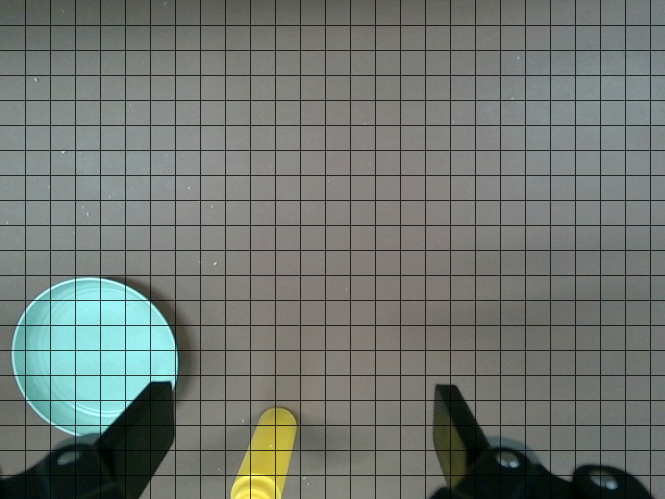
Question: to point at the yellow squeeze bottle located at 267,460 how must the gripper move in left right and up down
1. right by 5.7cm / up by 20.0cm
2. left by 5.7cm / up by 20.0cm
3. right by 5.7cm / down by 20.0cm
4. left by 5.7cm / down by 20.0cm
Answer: 4. left by 5.7cm / down by 20.0cm

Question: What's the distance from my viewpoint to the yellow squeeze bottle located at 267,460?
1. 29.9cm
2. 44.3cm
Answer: 2. 44.3cm

